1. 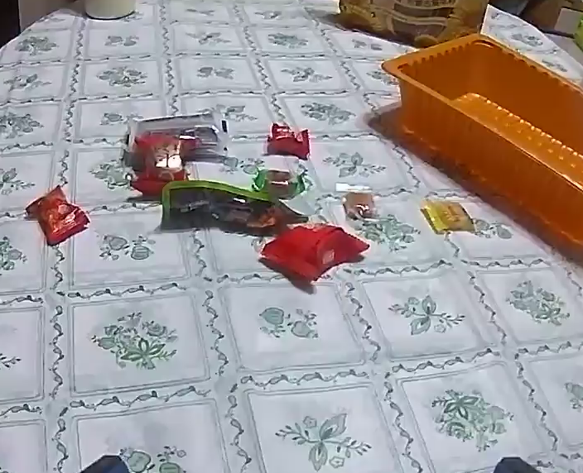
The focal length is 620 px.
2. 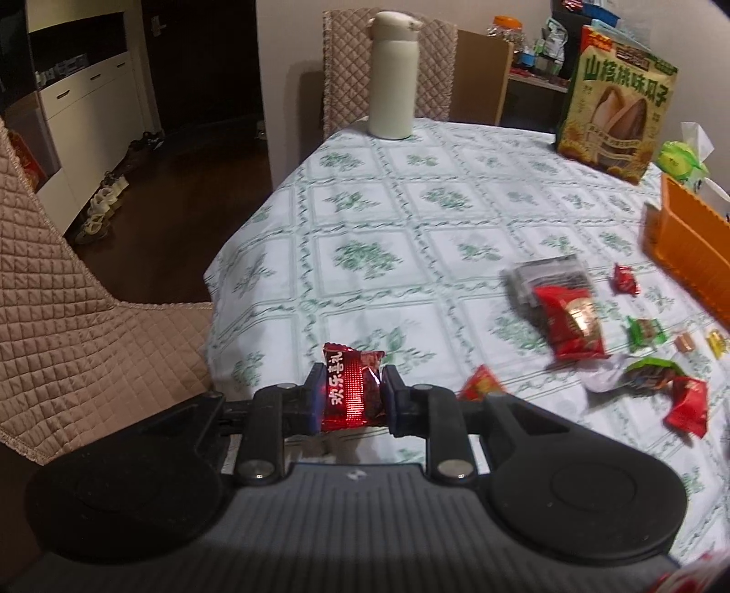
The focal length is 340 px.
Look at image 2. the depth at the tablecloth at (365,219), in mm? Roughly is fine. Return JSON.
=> {"answer_mm": 315}
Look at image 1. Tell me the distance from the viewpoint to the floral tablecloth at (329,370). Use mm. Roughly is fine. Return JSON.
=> {"answer_mm": 383}
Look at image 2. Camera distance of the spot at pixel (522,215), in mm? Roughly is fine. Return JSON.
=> {"answer_mm": 336}
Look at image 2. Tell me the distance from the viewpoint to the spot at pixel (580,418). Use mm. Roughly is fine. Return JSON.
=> {"answer_mm": 180}
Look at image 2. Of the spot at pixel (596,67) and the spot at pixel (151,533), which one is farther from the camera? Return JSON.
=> {"answer": "spot at pixel (596,67)"}
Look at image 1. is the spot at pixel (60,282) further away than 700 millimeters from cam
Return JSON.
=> {"answer": false}
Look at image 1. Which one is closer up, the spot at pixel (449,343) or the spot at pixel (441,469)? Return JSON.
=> {"answer": "spot at pixel (441,469)"}
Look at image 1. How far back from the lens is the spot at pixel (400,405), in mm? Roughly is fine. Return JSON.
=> {"answer_mm": 372}
